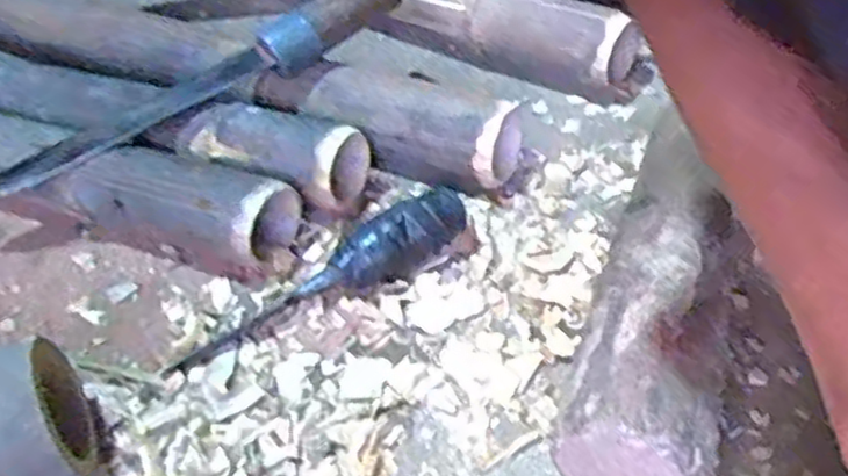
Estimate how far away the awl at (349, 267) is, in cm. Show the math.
Edge pixels: (163, 374), (466, 213)
Real size ~ 20.8 cm
Apparent size = sqrt((466 - 163)**2 + (374 - 213)**2) = 343 px
Focal length ~ 820 px
Depth = focal length * real size / apparent size = 820 * 20.8 / 343 = 49.7 cm
